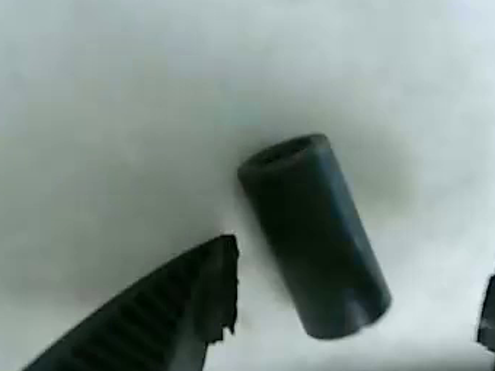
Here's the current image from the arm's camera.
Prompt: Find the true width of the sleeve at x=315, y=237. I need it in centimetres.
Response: ~1.8 centimetres.

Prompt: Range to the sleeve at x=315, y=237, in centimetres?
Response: ~11.6 centimetres.

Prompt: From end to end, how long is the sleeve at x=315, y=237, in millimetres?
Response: ~37 millimetres.

